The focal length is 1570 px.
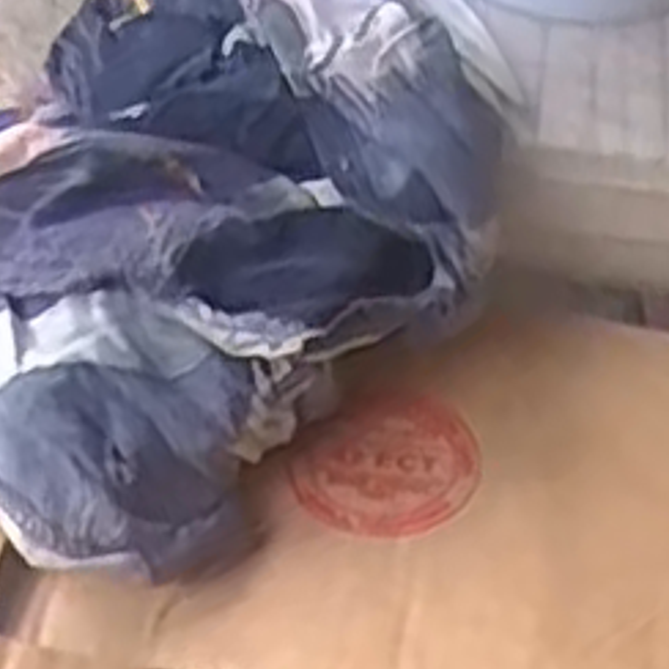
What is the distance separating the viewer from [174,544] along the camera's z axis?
14.32 inches

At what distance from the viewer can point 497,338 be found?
421 millimetres

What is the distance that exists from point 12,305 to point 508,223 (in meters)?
0.140

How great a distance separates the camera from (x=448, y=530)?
15.13 inches

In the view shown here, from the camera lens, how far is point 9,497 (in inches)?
14.37

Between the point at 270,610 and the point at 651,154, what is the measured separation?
160mm

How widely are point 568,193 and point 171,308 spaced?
4.78 inches

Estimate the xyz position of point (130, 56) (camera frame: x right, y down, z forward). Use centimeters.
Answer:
(-5.5, -7.5, 41.8)

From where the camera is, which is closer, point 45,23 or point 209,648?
point 209,648

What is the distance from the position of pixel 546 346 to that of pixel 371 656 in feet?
0.343

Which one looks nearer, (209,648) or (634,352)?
(209,648)

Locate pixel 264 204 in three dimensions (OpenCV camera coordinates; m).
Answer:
(-0.017, -0.032, 0.385)

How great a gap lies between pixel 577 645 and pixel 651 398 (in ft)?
0.269

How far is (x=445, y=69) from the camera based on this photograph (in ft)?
1.313

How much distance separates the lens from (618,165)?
424mm

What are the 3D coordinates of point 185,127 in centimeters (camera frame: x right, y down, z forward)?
(-3.7, -5.2, 38.9)

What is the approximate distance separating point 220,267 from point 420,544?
0.082 m

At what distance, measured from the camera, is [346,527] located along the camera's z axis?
1.263ft

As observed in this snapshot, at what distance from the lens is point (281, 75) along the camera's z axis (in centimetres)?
39.8

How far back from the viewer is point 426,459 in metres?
0.398
